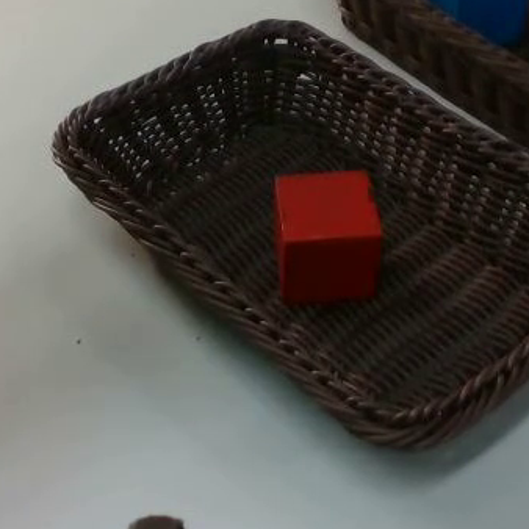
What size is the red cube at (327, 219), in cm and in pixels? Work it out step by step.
Physical size ≈ 6.8 cm
Edge pixels: (323, 172), (334, 300)
Apparent size = √((334 - 323)² + (300 - 172)²) = 128 px
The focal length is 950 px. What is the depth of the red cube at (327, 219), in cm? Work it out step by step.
Depth = focal length · physical size / apparent size = 950 · 6.8 / 128 = 50.5 cm
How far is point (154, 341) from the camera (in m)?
0.516
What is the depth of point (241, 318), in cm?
45.8
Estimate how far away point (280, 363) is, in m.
0.441
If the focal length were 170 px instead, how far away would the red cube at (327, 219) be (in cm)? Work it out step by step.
Depth = focal length · physical size / apparent size = 170 · 6.8 / 128 = 9.0 cm
